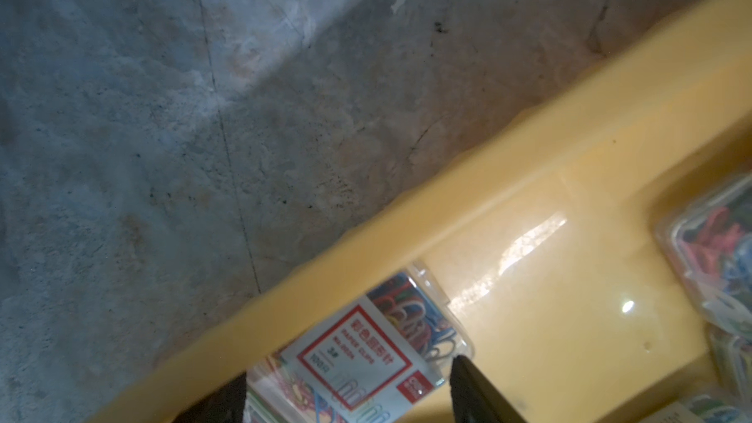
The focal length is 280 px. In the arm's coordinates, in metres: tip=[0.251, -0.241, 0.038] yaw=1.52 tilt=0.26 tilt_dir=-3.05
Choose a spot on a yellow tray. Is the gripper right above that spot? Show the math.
Yellow tray: at (528, 227)
Where the gripper would land: (350, 309)
Gap right in the picture ≈ 0.071 m
Gap up in the picture ≈ 0.039 m
Picture right, in the arm's axes = (cos(yaw), sin(yaw)) = (cos(1.52), sin(1.52)) = (0.051, 0.999)
Picture up, in the arm's axes = (-sin(yaw), cos(yaw)) = (-0.999, 0.051)
Move = gap right · picture right + gap up · picture up = 0.071 · (0.051, 0.999) + 0.039 · (-0.999, 0.051) = (-0.035, 0.073) m
New position = tip + move = (0.251, -0.241) + (-0.035, 0.073) = (0.216, -0.168) m
Length of the move = √((-0.035)² + 0.073²) = 0.081 m
Lined up (within 0.02 m)? 0.081 ≥ 0.02, so no
